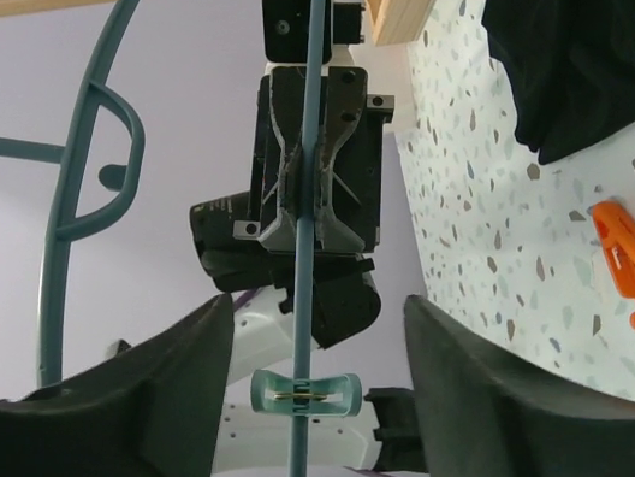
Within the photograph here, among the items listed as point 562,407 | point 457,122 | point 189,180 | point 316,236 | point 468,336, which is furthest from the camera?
point 189,180

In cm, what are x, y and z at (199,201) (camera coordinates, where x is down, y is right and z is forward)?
(-6.4, -20.6, 82.8)

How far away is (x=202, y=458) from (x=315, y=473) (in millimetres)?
764

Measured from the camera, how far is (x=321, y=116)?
0.780 feet

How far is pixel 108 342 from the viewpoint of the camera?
805 mm

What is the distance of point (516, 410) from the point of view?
0.211 feet

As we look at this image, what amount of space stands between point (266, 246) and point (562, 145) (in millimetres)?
215

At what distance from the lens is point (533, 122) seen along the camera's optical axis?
32.8 cm

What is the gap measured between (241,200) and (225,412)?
0.246 m

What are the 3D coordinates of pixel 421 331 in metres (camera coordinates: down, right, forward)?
(0.025, 0.027, 0.124)

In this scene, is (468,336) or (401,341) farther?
(401,341)

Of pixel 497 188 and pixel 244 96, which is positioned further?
pixel 244 96

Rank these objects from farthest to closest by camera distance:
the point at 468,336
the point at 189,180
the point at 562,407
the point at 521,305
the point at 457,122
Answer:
the point at 189,180 > the point at 457,122 > the point at 521,305 > the point at 468,336 > the point at 562,407

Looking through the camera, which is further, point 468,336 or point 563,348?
point 563,348

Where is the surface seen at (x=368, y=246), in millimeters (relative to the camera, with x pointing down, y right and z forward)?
(4, 27, 247)

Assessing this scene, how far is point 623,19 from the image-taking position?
224 mm

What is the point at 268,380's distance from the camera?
0.148 metres

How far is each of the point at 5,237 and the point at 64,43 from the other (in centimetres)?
35.1

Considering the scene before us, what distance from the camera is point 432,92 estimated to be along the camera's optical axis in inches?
21.99

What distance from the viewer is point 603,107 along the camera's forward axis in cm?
26.2

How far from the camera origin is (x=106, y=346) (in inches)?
31.61

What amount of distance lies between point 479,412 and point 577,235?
0.971 feet

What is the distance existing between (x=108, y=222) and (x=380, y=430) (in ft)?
1.335
